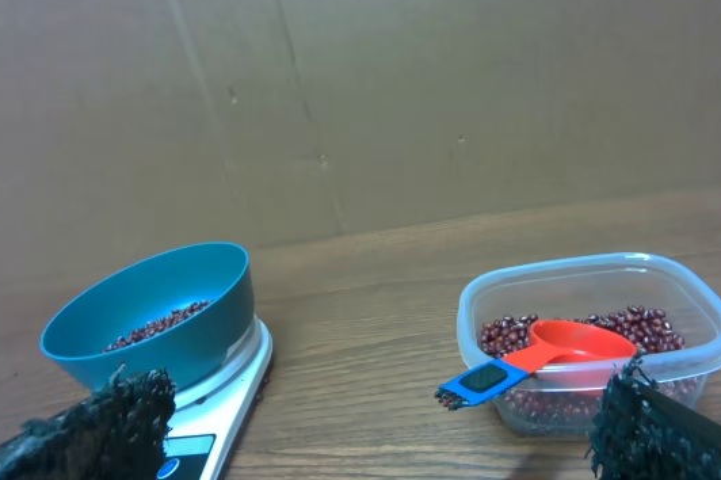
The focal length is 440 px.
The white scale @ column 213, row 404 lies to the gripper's left.
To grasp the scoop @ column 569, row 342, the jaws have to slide right.
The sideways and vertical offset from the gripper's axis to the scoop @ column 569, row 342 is 4.5 in right and 4.3 in down.
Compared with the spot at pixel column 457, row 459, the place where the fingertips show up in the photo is higher.
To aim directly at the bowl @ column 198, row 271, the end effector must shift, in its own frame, down.
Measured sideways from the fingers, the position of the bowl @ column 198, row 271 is 7.7 in left.
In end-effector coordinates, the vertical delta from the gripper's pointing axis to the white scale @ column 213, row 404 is 7.7 in down.
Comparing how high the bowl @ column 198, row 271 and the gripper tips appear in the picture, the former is higher.
